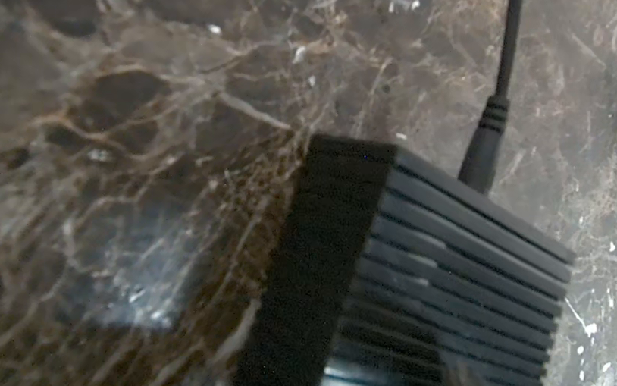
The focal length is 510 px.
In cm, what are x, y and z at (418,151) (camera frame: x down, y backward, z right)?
(-1.1, -13.6, 3.0)

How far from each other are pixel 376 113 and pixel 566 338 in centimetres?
13.3

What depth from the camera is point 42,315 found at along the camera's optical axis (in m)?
0.09

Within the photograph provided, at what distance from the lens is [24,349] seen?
0.280 feet

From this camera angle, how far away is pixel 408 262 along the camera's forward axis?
3.77 inches

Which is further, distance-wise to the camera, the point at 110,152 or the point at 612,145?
the point at 612,145

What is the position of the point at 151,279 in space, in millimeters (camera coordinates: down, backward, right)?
(14, -96, -28)

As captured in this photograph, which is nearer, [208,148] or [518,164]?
[208,148]

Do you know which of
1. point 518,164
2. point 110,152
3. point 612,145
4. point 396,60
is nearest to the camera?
point 110,152

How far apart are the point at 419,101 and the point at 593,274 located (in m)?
0.13

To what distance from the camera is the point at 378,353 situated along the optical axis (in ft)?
0.31

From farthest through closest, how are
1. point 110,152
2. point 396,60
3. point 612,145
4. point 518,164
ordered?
point 612,145 > point 518,164 > point 396,60 > point 110,152

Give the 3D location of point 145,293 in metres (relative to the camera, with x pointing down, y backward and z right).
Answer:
(0.016, -0.095, -0.029)

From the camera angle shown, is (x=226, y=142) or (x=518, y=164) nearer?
(x=226, y=142)

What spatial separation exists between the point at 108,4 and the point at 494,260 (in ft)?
0.29

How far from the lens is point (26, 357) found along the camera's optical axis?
0.09 metres

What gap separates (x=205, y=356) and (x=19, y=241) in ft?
0.13

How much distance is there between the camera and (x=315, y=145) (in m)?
0.11

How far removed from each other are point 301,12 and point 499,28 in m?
0.08

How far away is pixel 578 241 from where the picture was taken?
7.86 inches

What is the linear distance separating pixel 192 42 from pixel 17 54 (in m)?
0.03

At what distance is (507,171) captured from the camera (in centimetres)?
16.3

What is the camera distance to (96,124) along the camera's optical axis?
85 mm
